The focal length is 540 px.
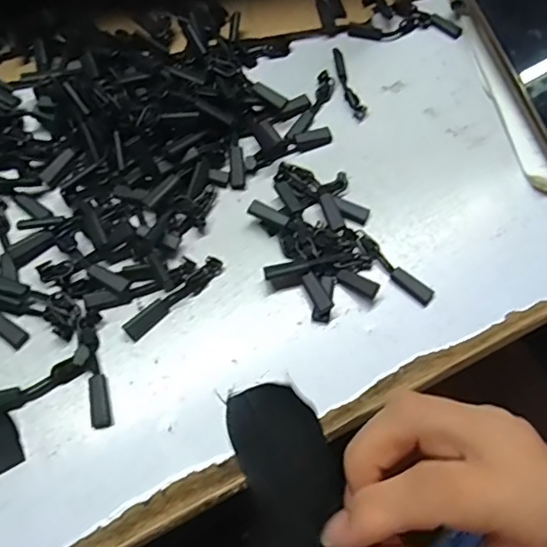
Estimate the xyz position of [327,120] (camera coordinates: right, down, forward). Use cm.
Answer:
(3.4, -9.6, 33.4)

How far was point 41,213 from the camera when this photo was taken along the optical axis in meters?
0.316

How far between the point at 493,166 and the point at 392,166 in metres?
0.060

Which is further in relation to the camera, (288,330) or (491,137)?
(491,137)

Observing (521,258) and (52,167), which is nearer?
(521,258)

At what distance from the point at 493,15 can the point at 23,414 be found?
354 mm

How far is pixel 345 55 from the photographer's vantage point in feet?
1.151

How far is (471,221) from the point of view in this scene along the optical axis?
11.76 inches

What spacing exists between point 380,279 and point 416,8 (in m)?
0.208

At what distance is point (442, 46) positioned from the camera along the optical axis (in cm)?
35.3

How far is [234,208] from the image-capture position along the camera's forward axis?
1.023 feet

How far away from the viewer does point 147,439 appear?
264 mm

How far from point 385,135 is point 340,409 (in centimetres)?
16.7

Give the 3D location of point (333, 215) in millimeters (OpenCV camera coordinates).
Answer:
(33, -32, 296)

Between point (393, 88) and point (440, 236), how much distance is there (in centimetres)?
10.9

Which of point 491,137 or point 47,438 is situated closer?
point 47,438

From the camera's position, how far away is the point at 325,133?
12.81 inches

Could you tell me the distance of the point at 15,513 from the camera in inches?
10.09

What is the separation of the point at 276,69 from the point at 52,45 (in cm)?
14.4

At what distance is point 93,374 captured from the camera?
276mm

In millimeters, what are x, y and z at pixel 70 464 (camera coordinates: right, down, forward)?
(-92, 86, 262)
